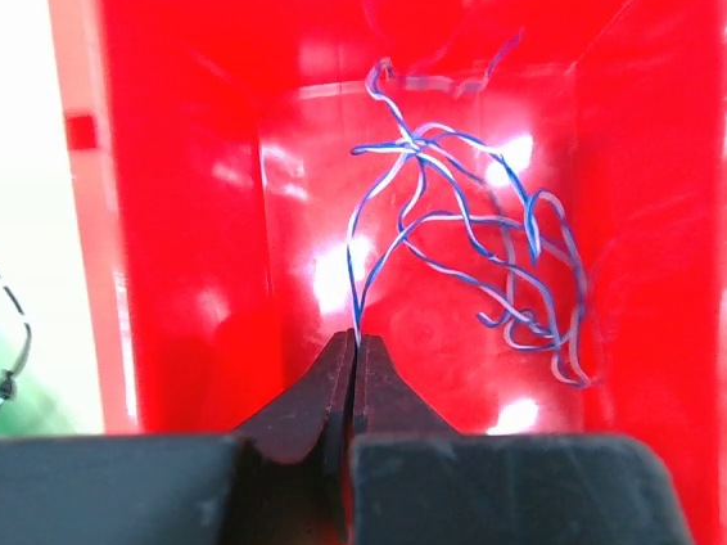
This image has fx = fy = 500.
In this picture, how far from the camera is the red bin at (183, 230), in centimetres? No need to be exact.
Roughly 11 centimetres.
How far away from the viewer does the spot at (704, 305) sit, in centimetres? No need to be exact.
Roughly 9 centimetres.
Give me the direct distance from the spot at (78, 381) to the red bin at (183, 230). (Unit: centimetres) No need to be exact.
Roughly 10 centimetres in a straight line.
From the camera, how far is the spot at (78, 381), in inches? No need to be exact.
Maybe 7 inches.
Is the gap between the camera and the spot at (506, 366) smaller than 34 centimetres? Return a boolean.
true
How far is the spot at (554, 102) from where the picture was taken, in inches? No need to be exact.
It's 6 inches away.
